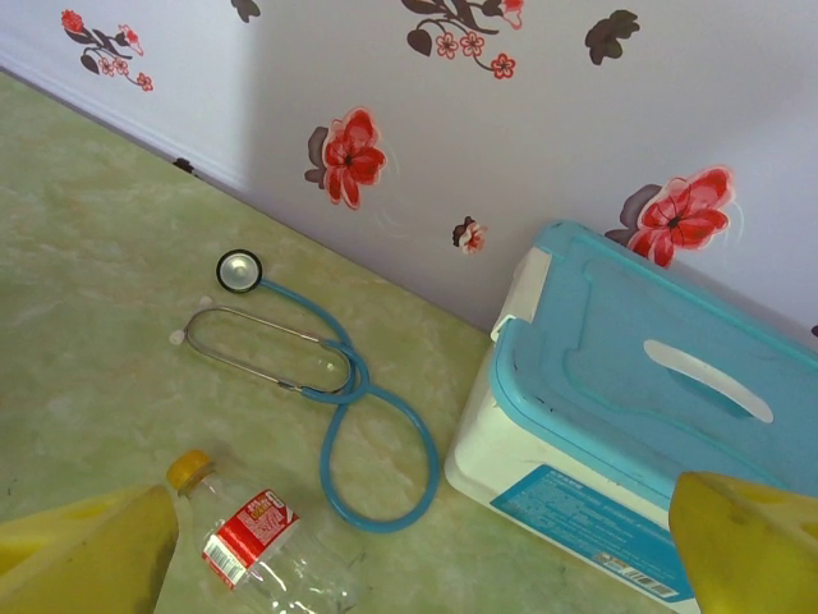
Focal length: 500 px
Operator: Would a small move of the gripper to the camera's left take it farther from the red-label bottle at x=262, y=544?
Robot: no
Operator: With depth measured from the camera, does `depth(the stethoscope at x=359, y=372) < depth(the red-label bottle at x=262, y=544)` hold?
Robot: no
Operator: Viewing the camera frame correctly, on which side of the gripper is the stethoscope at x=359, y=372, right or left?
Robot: left
